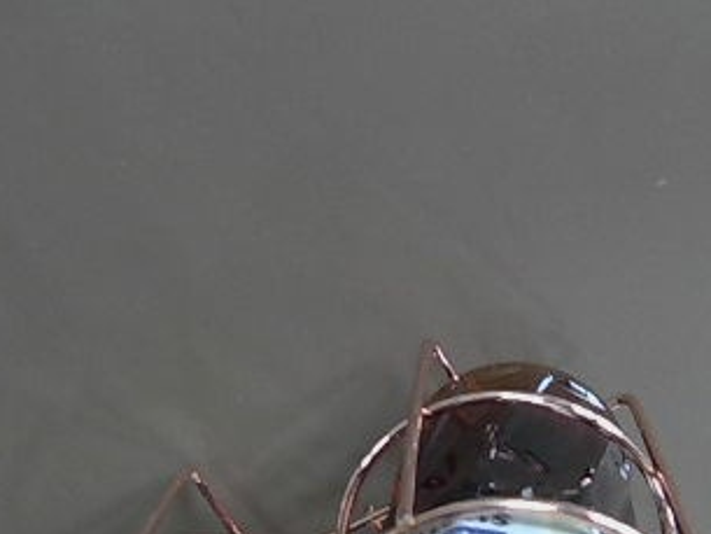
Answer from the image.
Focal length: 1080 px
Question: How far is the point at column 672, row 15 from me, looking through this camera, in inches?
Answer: 11.9 in.

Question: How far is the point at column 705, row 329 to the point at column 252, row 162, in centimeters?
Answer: 14.7 cm.

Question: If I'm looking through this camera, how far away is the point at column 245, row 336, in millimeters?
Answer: 329 mm.

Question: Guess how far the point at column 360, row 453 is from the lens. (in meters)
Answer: 0.344 m.

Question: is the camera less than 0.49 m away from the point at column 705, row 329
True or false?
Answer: True.

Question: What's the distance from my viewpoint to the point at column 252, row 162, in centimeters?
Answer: 31.2 cm.

